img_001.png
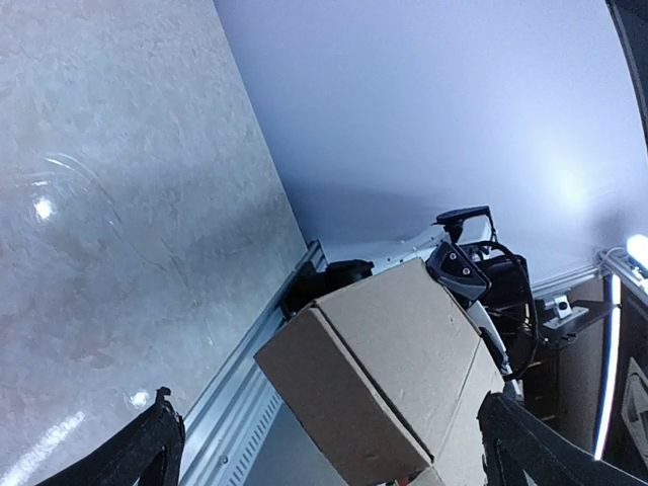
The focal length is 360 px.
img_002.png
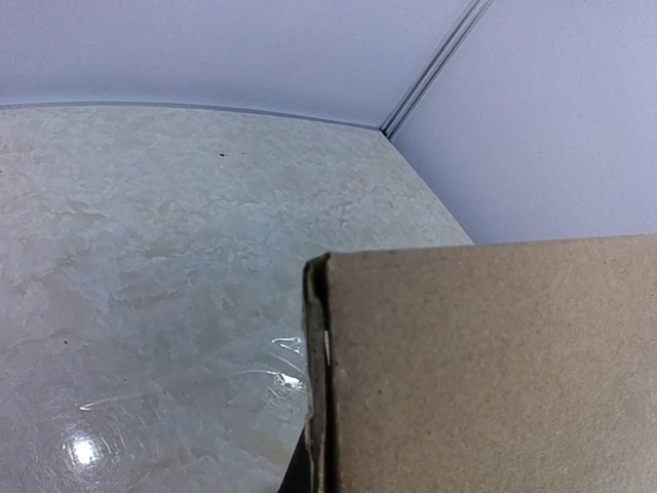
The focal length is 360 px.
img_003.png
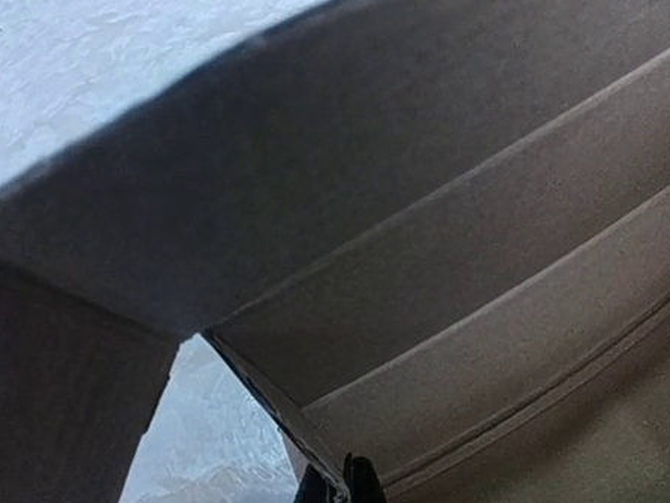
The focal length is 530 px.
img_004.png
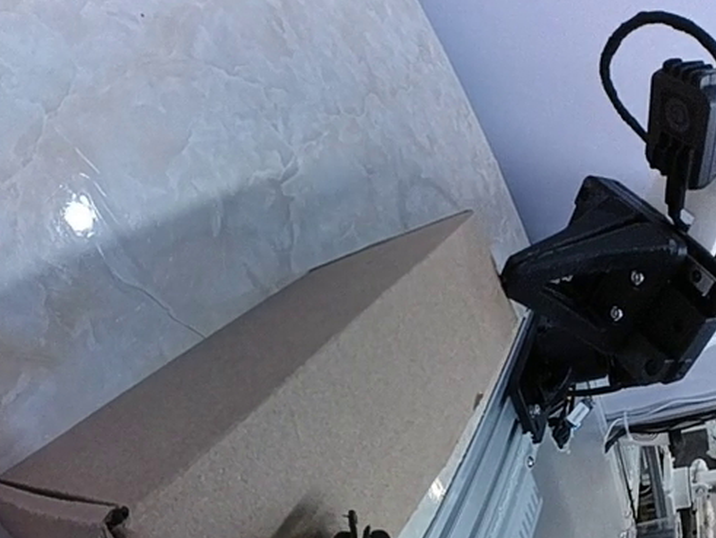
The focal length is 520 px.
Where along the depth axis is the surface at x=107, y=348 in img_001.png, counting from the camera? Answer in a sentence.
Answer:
The distance between the lens and the surface at x=107, y=348 in img_001.png is 279 millimeters.
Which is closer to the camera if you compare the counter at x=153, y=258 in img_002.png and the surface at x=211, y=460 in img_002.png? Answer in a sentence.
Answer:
Depth-wise, of the counter at x=153, y=258 in img_002.png and the surface at x=211, y=460 in img_002.png, the nearer is the surface at x=211, y=460 in img_002.png.
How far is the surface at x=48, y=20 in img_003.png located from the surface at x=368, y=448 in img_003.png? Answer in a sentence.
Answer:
A string stretched from the surface at x=48, y=20 in img_003.png to the surface at x=368, y=448 in img_003.png would measure 380 millimeters.
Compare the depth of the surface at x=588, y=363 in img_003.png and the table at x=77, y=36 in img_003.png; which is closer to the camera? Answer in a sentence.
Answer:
When the surface at x=588, y=363 in img_003.png and the table at x=77, y=36 in img_003.png are compared by distance to the camera, the closer is the surface at x=588, y=363 in img_003.png.
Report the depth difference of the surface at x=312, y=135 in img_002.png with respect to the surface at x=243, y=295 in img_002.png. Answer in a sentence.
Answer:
The range offset of the surface at x=312, y=135 in img_002.png beyond the surface at x=243, y=295 in img_002.png is 293 millimeters.
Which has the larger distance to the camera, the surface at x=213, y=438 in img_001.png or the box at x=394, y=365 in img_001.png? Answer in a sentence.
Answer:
Ranking the surface at x=213, y=438 in img_001.png and the box at x=394, y=365 in img_001.png by depth, the farther comes out as the surface at x=213, y=438 in img_001.png.
